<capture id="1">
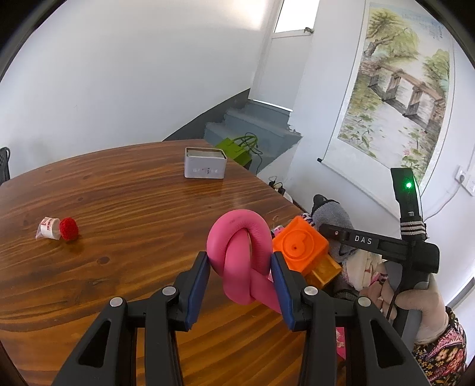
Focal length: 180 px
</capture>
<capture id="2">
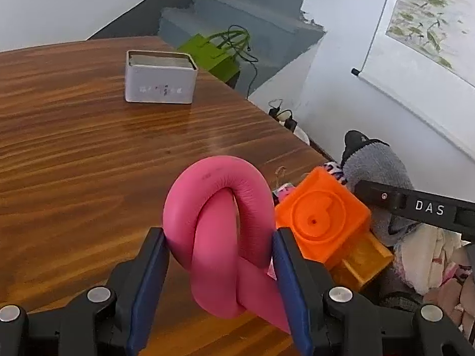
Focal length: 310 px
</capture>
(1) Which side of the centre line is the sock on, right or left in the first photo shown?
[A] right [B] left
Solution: [A]
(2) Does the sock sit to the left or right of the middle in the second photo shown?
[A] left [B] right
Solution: [B]
